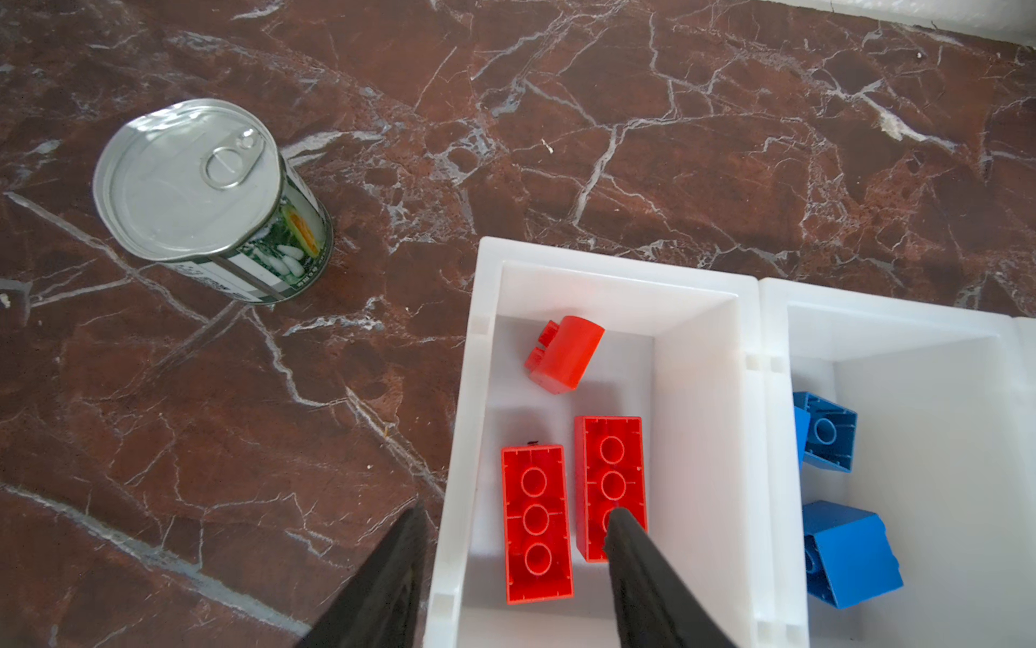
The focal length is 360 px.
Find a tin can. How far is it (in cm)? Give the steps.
Position in the image: (206, 190)
Edge pixels: (186, 274), (253, 115)
Size in the image = √((253 - 186)² + (274 - 115)²) = 173 px
Actual size ≈ 7.5 cm
Depth = focal length × actual size / size in the image = 360 × 7.5 / 173 = 15.6 cm
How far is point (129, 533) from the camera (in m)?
0.181
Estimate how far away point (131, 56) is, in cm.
23.9
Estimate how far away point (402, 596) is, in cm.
7.8
